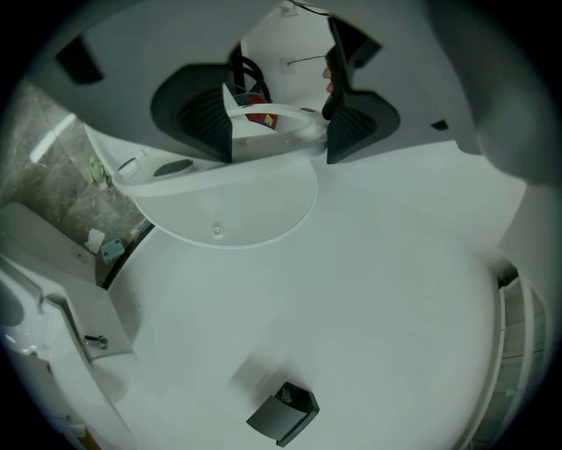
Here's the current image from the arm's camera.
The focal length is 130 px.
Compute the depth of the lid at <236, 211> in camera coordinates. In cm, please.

Approximately 20cm

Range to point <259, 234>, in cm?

Approximately 19cm

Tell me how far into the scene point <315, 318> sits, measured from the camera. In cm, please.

Approximately 37cm

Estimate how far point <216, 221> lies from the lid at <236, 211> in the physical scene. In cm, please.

Approximately 4cm

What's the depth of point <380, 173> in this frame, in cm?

Approximately 64cm

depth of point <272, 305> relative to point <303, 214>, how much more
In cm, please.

Approximately 18cm

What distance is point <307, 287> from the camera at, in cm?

Approximately 43cm

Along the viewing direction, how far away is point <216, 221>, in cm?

Approximately 18cm

